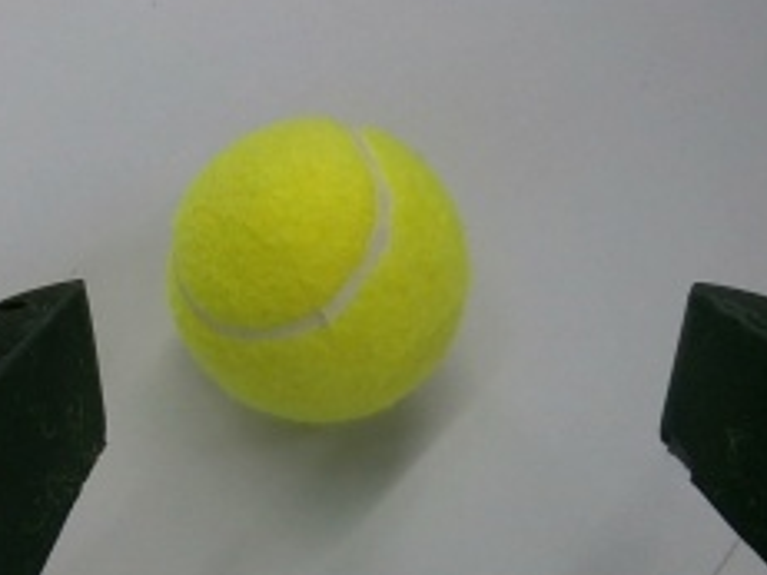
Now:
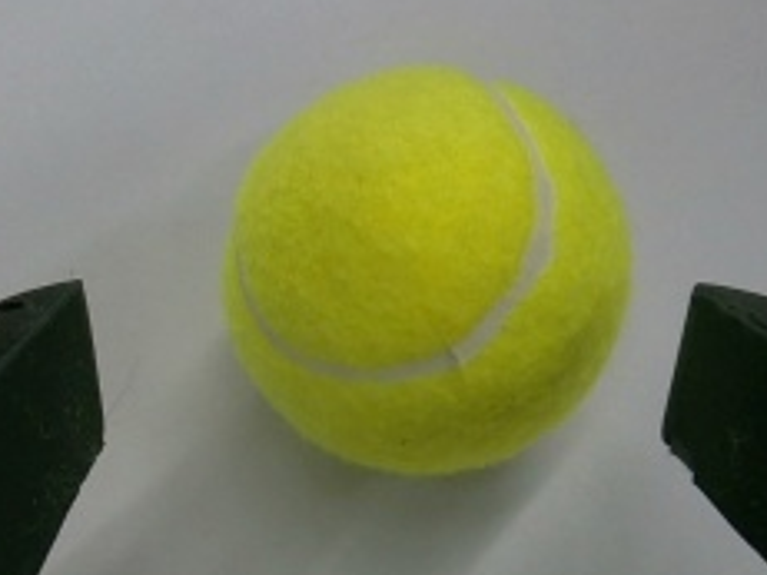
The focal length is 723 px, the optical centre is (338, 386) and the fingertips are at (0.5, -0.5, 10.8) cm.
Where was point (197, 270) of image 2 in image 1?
[156, 286]
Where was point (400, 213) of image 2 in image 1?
[278, 216]
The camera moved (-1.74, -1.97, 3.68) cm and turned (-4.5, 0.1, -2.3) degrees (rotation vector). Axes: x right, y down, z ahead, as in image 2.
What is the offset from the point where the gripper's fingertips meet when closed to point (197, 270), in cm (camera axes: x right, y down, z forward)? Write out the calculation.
Match in image 1: (156, 286)
Lens distortion: small
Without the rotation = (156, 286) rotated by (4.5, -0.1, 2.3) degrees = (157, 220)
Parallax in y = 220 − 270 = -50 px
Pixels from centre = 220 − 386 = -166 px
Depth = (focal length × move down − pixels from centre × move ahead) ÷ parallax = (723 × (-1.97) − (-166) × 3.68) ÷ (-50) = (-1424.31 − (-610.88)) ÷ (-50) = -813.43 ÷ (-50) = 16.3 cm
Right of the camera = (x − centre x) × depth ÷ focal length = (197 − 338) × 16.3 ÷ 723 = -3.2 cm
Down from the camera = (y − centre y) × depth ÷ focal length = (270 − 386) × 16.3 ÷ 723 = -2.6 cm
From the fingertips = (right, down, depth) − fingertips = (-3.2, -2.6, 16.3) − (0.5, -0.5, 10.8) = (-3.7, -2.1, 5.5) cm
Is that point where the fingertips would close? no
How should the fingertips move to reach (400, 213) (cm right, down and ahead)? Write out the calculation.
Match in image 1: (278, 216)
Lens distortion: small
Without the rotation = (278, 216) rotated by (4.5, -0.1, 2.3) degrees = (284, 152)
Parallax in x = 284 − 400 = -116 px
Pixels from centre = 284 − 338 = -54 px
Depth = (focal length × move right − pixels from centre × move ahead) ÷ parallax = (723 × (-1.74) − (-54) × 3.68) ÷ (-116) = (-1258.02 − (-198.72)) ÷ (-116) = -1059.3 ÷ (-116) = 9.1 cm
Right of the camera = (x − centre x) × depth ÷ focal length = (400 − 338) × 9.1 ÷ 723 = 0.8 cm
Down from the camera = (y − centre y) × depth ÷ focal length = (213 − 386) × 9.1 ÷ 723 = -2.2 cm
From the fingertips = (right, down, depth) − fingertips = (0.8, -2.2, 9.1) − (0.5, -0.5, 10.8) = (0.3, -1.7, -1.7) cm
Is that point where the fingertips would close? no
